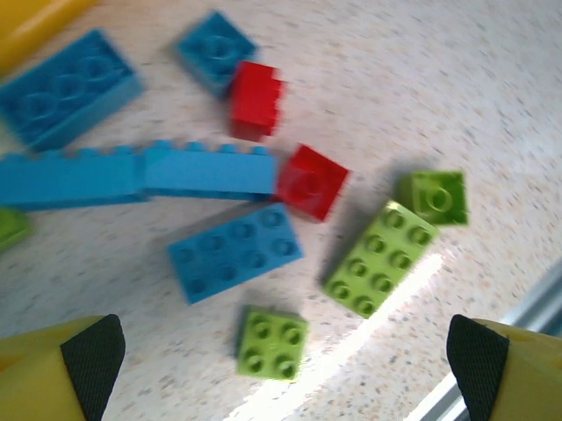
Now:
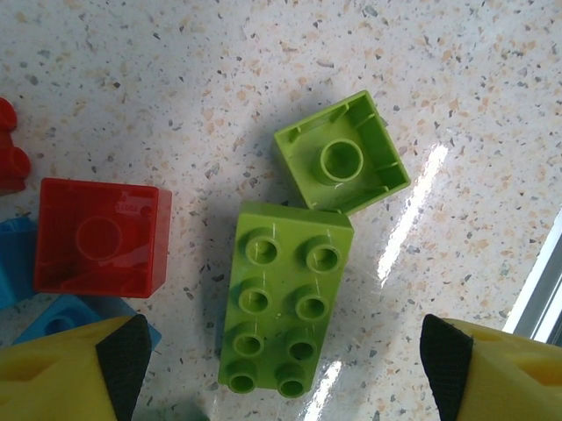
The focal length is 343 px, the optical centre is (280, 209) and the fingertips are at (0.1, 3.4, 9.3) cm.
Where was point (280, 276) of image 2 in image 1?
[394, 240]
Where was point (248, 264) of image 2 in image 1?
[384, 225]
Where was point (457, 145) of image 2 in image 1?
[490, 223]
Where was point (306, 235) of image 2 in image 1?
[419, 224]
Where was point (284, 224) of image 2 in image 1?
[409, 214]
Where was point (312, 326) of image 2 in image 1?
[398, 273]
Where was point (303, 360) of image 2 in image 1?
[383, 292]
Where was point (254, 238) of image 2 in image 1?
[395, 213]
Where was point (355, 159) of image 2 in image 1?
[442, 202]
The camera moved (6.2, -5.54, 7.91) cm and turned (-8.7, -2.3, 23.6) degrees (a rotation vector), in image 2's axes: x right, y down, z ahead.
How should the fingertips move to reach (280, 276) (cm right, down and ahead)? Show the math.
Match in image 1: (394, 240)
Lens distortion: small
With the camera's turn undone = (394, 240) rotated by (8.7, 2.3, -23.6) degrees = (402, 137)
Parallax in y = 137 - 276 = -139 px
Pixels from centre = 137 - 209 = -72 px
Depth = (focal length × move down - pixels from centre × move ahead) / parallax = (343 × (-5.54) - (-72) × 7.91) / (-139) = (-1900.22 - (-569.52)) / (-139) = -1330.7 / (-139) = 9.6 cm
Right of the camera = (x - centre x) × depth / focal length = (280 - 280) × 9.6 / 343 = 0.0 cm
Down from the camera = (y - centre y) × depth / focal length = (276 - 209) × 9.6 / 343 = 1.9 cm
From the fingertips = (right, down, depth) - fingertips = (0.0, 1.9, 9.6) - (0.1, 3.4, 9.3) = (-0.1, -1.5, 0.3) cm
Between the fingers? maybe
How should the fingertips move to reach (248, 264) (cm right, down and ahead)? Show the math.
Match in image 1: (384, 225)
Lens distortion: small
With the camera's turn undone = (384, 225) rotated by (8.7, 2.3, -23.6) degrees = (387, 127)
Parallax in x = 387 - 248 = 139 px
Pixels from centre = 387 - 280 = 107 px
Depth = (focal length × move right - pixels from centre × move ahead) / parallax = (343 × 6.2 - 107 × 7.91) / 139 = (2126.6 - 846.37) / 139 = 1280.23 / 139 = 9.2 cm
Right of the camera = (x - centre x) × depth / focal length = (248 - 280) × 9.2 / 343 = -0.9 cm
Down from the camera = (y - centre y) × depth / focal length = (264 - 209) × 9.2 / 343 = 1.5 cm
From the fingertips = (right, down, depth) - fingertips = (-0.9, 1.5, 9.2) - (0.1, 3.4, 9.3) = (-1.0, -1.9, -0.1) cm
Between the fingers? maybe
